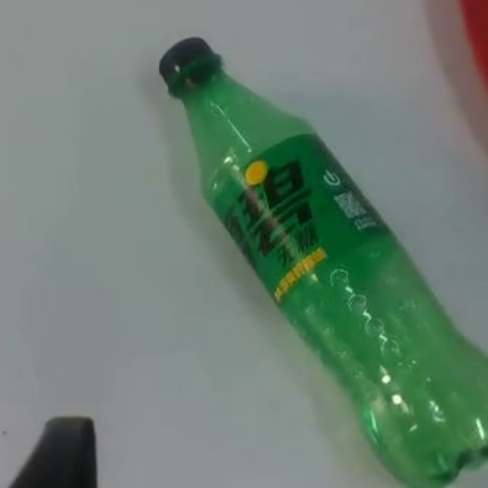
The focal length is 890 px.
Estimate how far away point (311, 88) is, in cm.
49.8
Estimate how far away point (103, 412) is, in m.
0.399
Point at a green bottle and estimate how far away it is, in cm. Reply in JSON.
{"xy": [439, 406], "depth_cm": 36.0}
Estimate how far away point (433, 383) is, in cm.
36.2
